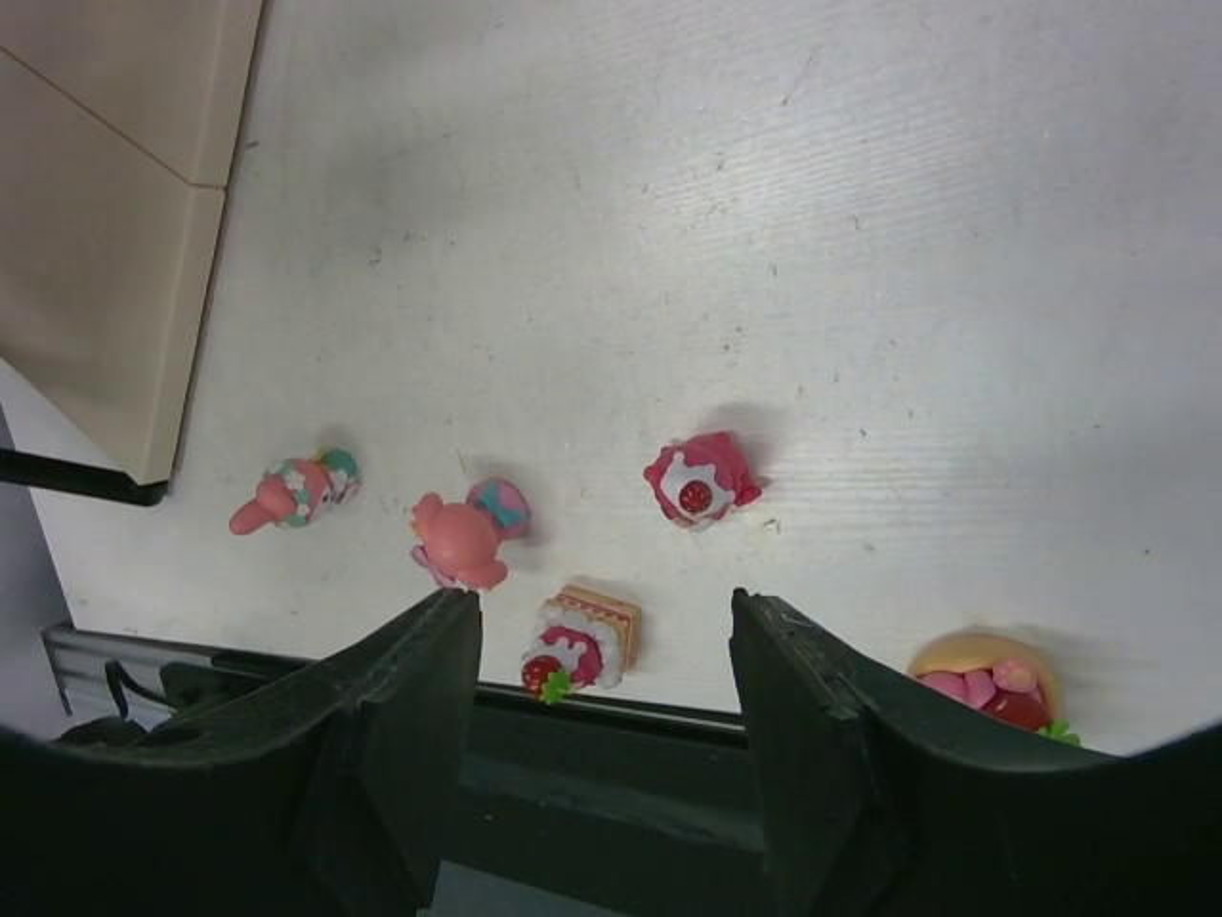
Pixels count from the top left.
Packing a shelf left to right in the order shown in the photo, does the strawberry cake toy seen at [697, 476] go in before or after the figurine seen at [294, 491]? After.
Imagine showing someone this image flipped left-to-right; which object would they see farther right, the figurine or the strawberry cake toy? The figurine.
